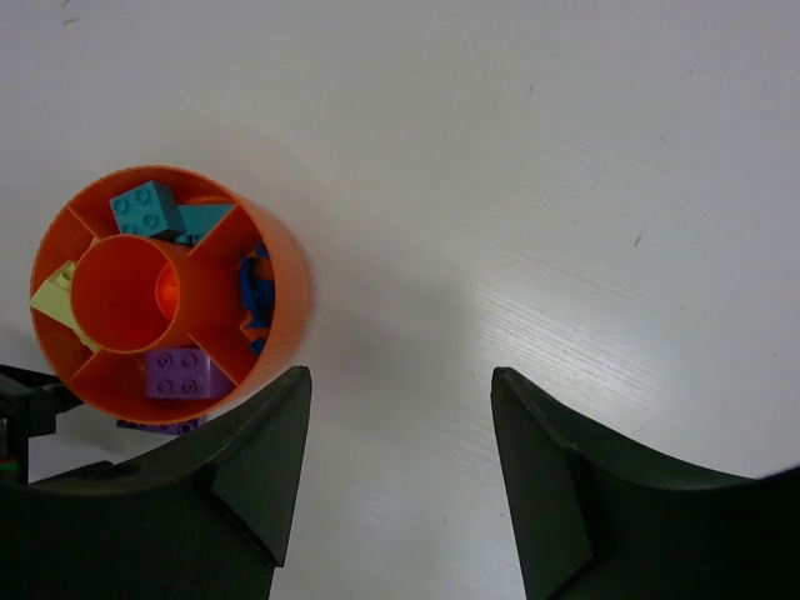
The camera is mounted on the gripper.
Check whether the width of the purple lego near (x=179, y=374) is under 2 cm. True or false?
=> False.
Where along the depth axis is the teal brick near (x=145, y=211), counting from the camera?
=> The depth is 28.9 cm.
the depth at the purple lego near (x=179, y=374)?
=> About 29.1 cm from the camera.
